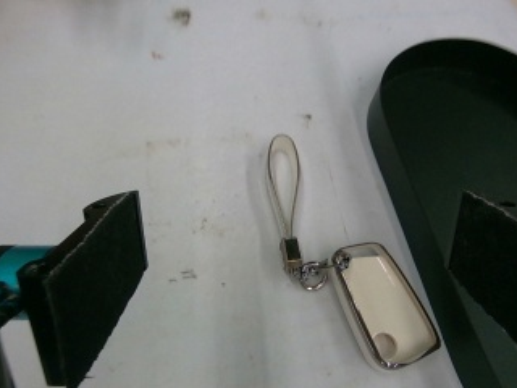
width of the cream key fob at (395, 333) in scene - 41 millimetres.
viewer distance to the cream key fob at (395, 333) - 184 millimetres.
